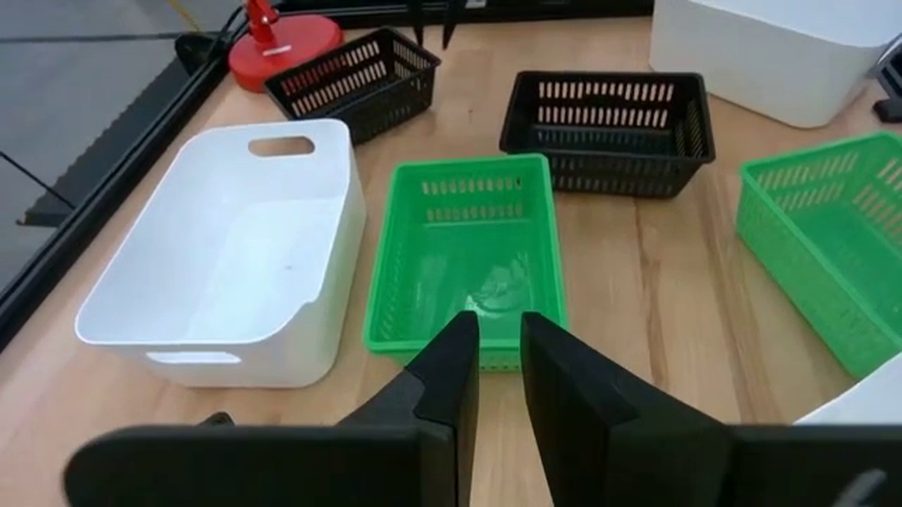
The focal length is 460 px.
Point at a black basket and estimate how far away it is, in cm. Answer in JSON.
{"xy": [615, 124], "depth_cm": 42.9}
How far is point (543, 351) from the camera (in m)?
0.083
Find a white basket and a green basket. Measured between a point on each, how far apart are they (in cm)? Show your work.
White basket: pixel (217, 300), depth ≈ 36.3 cm
Green basket: pixel (468, 258), depth ≈ 36.3 cm
Gap across the image ≈ 20.3 cm
Depth gap = 36.3 - 36.3 = 0.0 cm
Straight-line distance = √(gap across the image² + depth gap²) = √(20.3² + 0.0²) = 20.3 cm
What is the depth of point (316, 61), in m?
0.491
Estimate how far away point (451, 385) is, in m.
0.070
